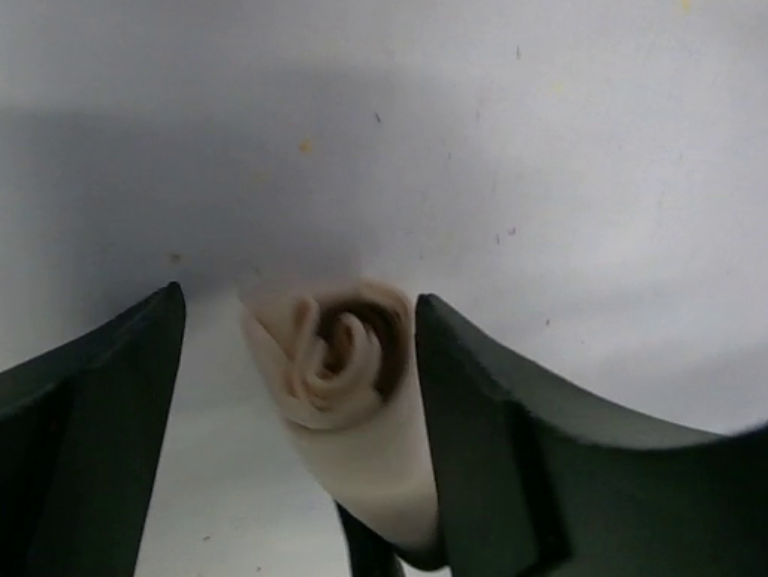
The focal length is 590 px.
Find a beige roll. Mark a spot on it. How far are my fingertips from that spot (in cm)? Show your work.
Where the fingertips would meet: at (298, 303), depth ≈ 14.9 cm
Beige roll: at (332, 350), depth ≈ 17.0 cm
Forward = object depth − fingertip depth = 17.0 − 14.9 = 2.1 cm
Right of the fingertips ≈ 0.9 cm
Down from the fingertips ≈ 1.6 cm
Distance = √(forward² + right² + down²) = √(2.1² + 0.9² + 1.6²) = 2.8 cm
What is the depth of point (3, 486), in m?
0.066
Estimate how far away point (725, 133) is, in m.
0.246
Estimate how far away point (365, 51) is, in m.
0.144
